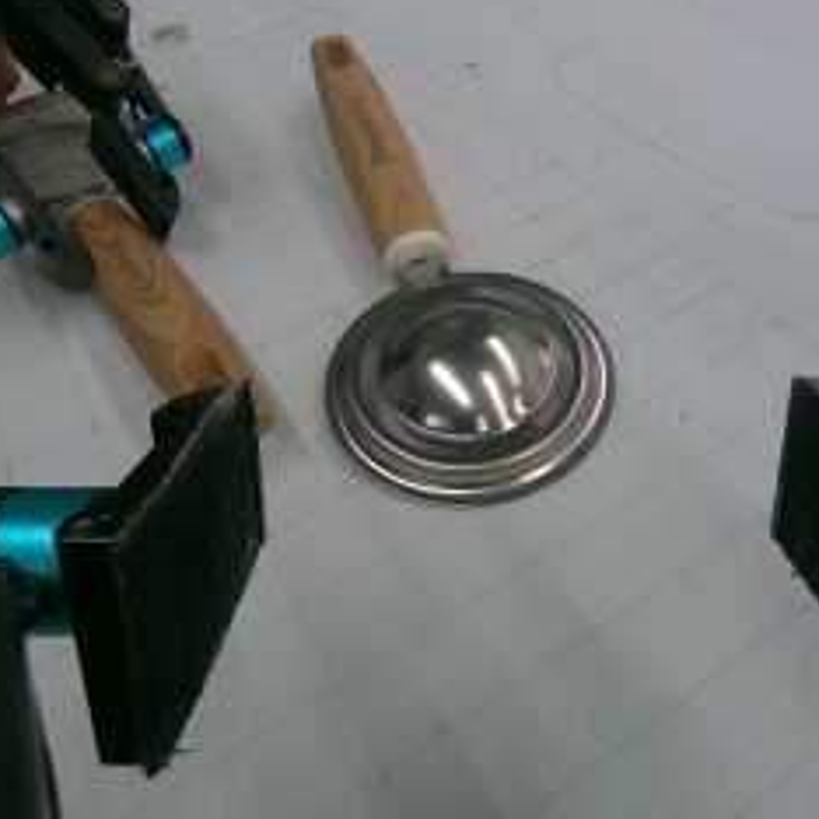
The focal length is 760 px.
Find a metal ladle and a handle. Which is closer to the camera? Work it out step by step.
Metal ladle: pixel (470, 369), depth ≈ 19.4 cm
Handle: pixel (383, 166), depth ≈ 23.3 cm
Compare the depths: 19.4 < 23.3
Closer: metal ladle
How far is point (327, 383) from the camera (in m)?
0.20
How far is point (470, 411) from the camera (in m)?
0.18
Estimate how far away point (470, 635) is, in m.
0.16
